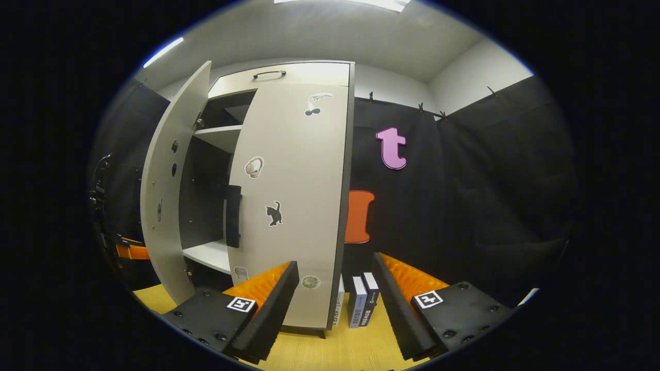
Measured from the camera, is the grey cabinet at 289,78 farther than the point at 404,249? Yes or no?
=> No.
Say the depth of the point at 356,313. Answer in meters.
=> About 0.442 m.
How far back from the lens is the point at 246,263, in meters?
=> About 0.306 m.
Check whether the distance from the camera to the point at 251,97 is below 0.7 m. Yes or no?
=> Yes.
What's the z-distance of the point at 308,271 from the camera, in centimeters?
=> About 31.3 cm.
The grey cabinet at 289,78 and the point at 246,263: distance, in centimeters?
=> About 58.8 cm.
